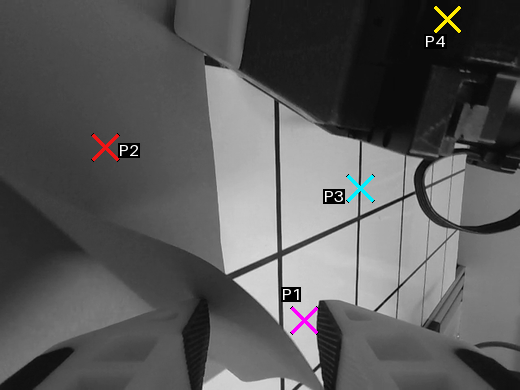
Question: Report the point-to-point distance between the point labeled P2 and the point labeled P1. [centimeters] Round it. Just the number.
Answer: 17

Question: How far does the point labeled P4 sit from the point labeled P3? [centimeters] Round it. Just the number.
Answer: 18

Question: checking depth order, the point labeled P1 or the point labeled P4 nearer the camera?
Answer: point labeled P4

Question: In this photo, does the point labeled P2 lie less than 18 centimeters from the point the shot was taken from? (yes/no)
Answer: yes

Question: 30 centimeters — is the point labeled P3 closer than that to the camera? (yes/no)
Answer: yes

